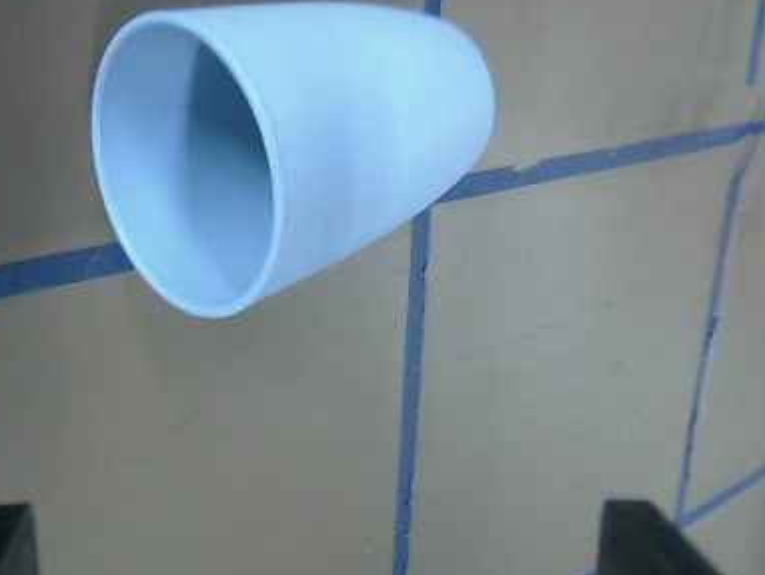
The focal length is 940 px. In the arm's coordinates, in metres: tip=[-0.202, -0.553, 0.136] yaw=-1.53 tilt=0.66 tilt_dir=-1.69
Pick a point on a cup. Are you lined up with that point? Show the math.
Cup: pixel (275, 135)
Where the gripper would land if lowered straight down: (2, 316)
Offset right in the picture ≈ 0.047 m
Offset up in the picture ≈ 0.054 m
Picture right, in the arm's axes = (cos(yaw), sin(yaw)) = (cos(-1.53), sin(-1.53)) = (0.041, -0.999)
Picture up, in the arm's axes = (-sin(yaw), cos(yaw)) = (0.999, 0.041)
Move = offset right × picture right + offset up × picture up = 0.047 × (0.041, -0.999) + 0.054 × (0.999, 0.041) = (0.056, -0.045) m
New position = tip + move = (-0.202, -0.553) + (0.056, -0.045) = (-0.146, -0.598) m
Distance to move = √(0.056² + (-0.045)²) = 0.072 m
Lined up (within 0.02 m)? 0.072 ≥ 0.02, so no
